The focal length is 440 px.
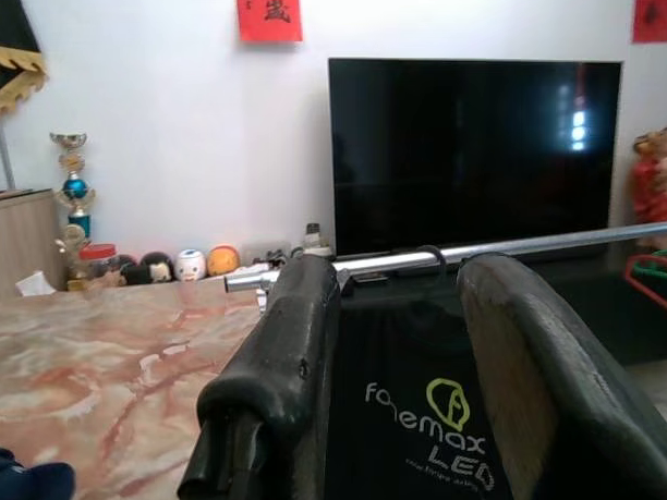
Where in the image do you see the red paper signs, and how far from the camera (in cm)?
(268, 11), 130.2 cm

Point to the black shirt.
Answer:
(438, 423)

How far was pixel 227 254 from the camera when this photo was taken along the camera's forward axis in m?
1.357

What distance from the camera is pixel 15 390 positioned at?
44.2cm

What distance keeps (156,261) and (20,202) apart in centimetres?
37.5

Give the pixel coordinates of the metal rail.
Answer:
[547,240]

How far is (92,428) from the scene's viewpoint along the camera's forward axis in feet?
1.258

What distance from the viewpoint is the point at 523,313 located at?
0.071 meters

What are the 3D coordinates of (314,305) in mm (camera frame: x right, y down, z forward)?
(-3, 9, 73)

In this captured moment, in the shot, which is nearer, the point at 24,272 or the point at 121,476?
the point at 121,476

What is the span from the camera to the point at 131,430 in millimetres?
379

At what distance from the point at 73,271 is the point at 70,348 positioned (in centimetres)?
82.6

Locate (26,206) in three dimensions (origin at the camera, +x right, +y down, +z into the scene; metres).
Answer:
(-0.783, -0.111, 1.114)

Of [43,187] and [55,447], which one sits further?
[43,187]

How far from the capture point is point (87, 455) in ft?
1.151

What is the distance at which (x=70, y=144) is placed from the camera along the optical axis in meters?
1.249

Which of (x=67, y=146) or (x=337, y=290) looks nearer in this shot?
(x=337, y=290)

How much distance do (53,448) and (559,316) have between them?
16.57 inches

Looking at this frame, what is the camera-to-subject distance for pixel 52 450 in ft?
1.171

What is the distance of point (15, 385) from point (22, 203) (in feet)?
2.708
